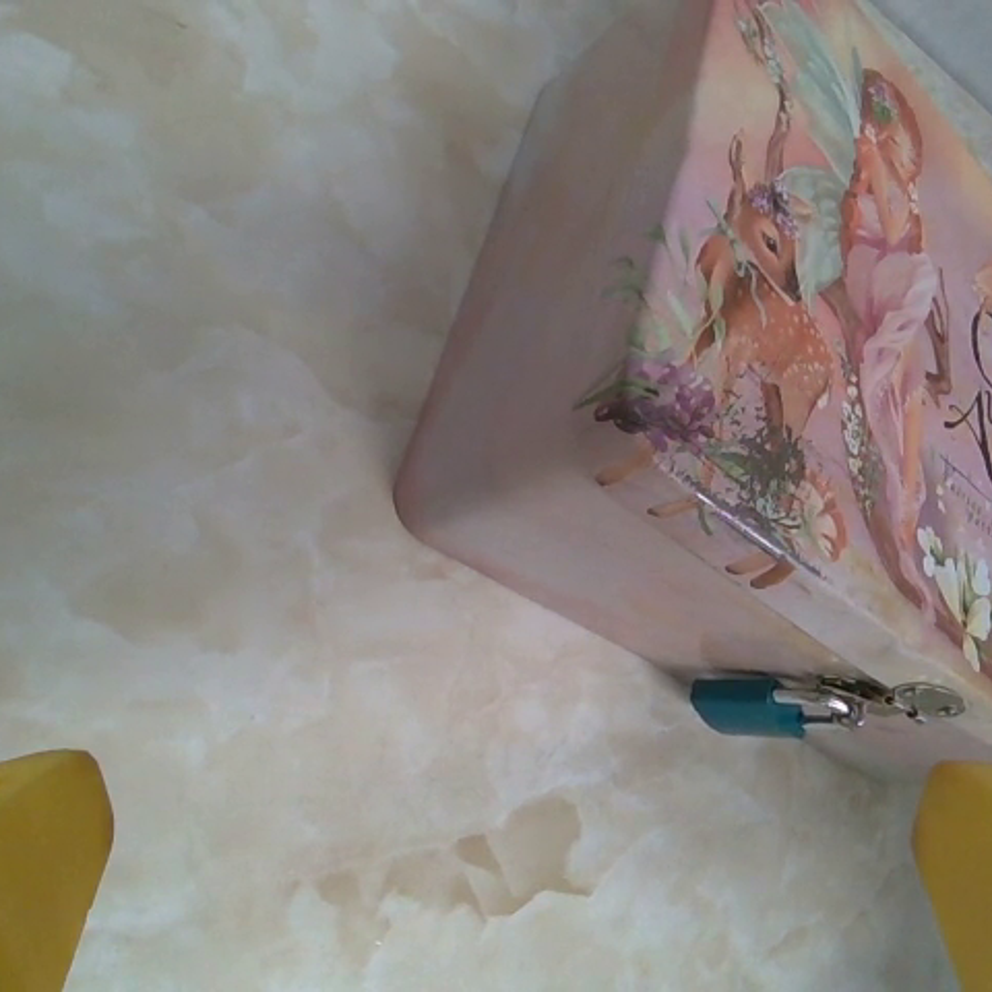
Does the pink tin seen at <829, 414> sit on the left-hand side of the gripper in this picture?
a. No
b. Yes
a
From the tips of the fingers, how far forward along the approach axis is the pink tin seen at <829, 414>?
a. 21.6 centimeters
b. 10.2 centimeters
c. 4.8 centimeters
b
